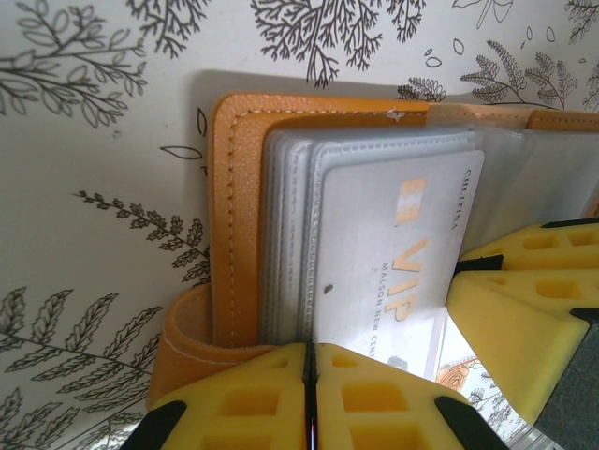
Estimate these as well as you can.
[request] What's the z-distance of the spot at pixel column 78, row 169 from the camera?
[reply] approx. 6.2 centimeters
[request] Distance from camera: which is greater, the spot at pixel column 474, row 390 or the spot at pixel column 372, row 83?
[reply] the spot at pixel column 474, row 390
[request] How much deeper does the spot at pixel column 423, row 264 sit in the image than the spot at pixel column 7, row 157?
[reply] approx. 4.9 centimeters
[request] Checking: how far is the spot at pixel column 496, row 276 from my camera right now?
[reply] approx. 10.8 centimeters
